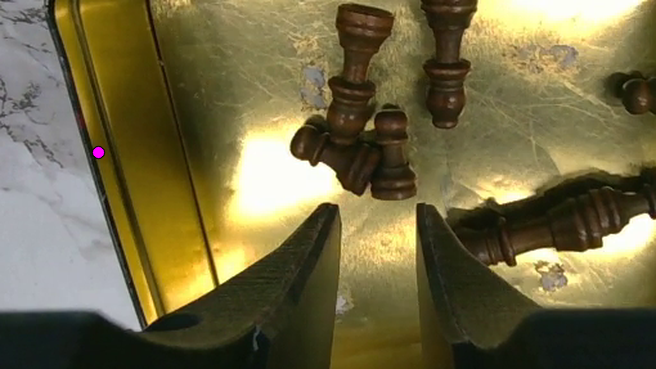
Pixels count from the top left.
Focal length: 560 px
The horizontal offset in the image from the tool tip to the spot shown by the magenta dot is 6.7cm left.
